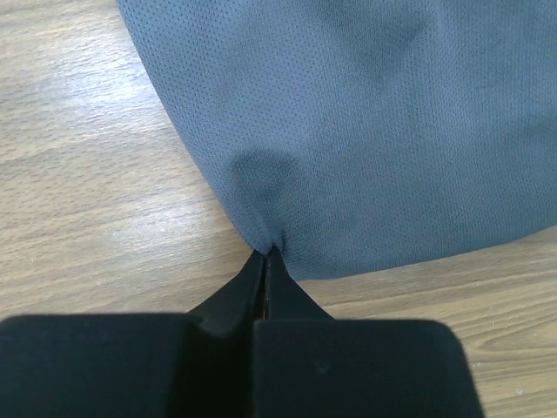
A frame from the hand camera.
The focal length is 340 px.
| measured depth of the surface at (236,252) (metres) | 0.152 |
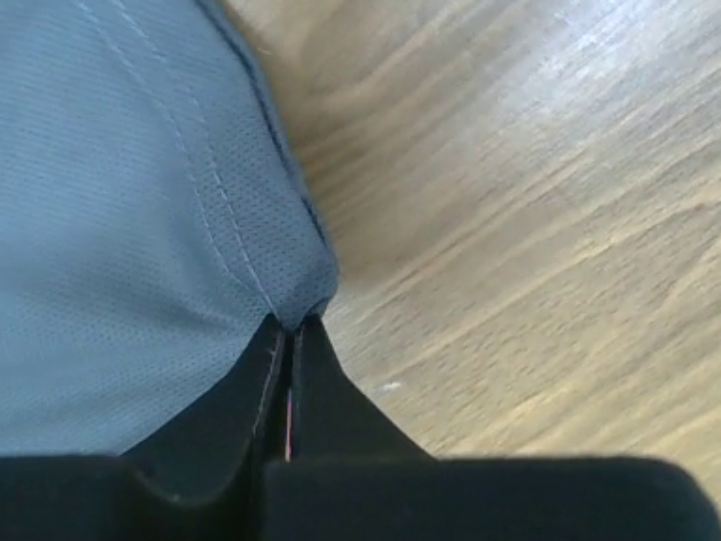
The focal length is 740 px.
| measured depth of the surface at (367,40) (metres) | 0.137 |
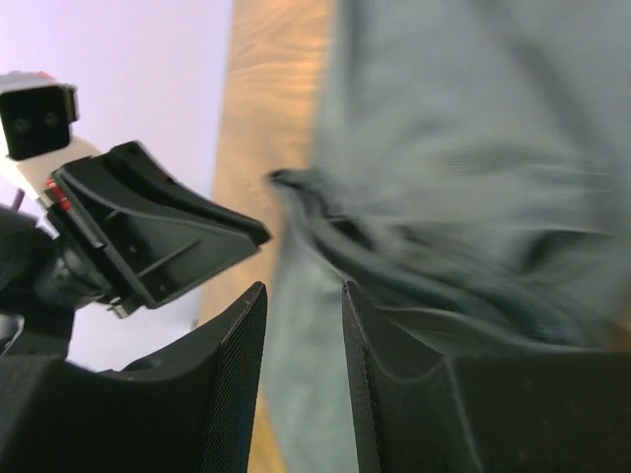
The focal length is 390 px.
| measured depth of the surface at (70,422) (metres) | 0.039 |
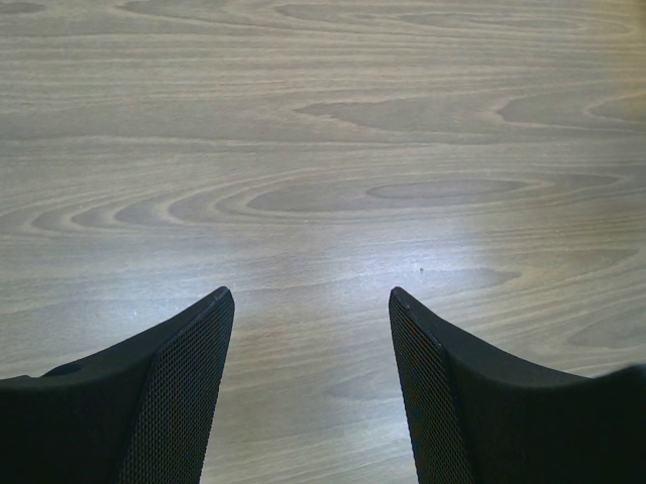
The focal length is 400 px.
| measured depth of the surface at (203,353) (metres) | 0.112 |
